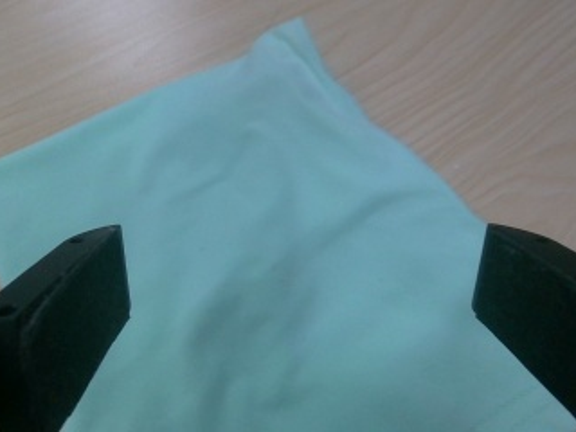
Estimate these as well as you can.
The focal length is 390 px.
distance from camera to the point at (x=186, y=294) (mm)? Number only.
149

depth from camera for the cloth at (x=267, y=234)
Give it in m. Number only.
0.164

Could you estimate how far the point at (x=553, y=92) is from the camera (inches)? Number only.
8.7

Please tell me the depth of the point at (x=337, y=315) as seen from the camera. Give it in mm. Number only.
153

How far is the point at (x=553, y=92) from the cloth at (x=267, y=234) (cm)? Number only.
17.9

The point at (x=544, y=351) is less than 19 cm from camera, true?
yes

